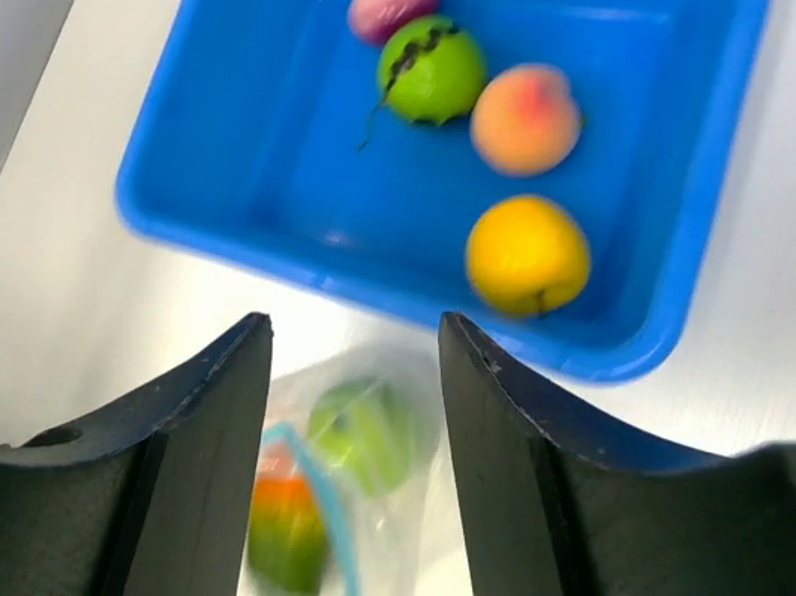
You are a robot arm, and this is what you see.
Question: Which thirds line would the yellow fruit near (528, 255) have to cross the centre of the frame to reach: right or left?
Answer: left

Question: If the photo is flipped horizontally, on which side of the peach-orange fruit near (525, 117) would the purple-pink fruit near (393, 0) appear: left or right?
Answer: right

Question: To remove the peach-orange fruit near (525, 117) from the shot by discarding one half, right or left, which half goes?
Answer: right

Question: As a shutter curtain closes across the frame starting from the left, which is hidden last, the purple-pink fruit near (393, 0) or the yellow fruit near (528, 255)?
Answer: the yellow fruit

